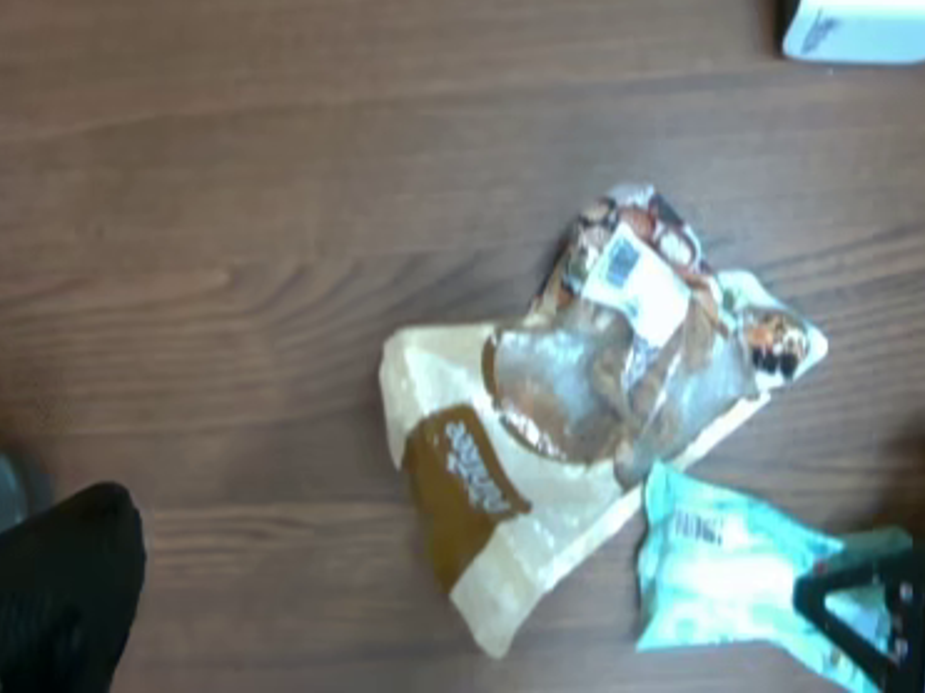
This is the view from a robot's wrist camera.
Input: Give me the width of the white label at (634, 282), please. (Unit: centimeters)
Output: 3.3 centimeters
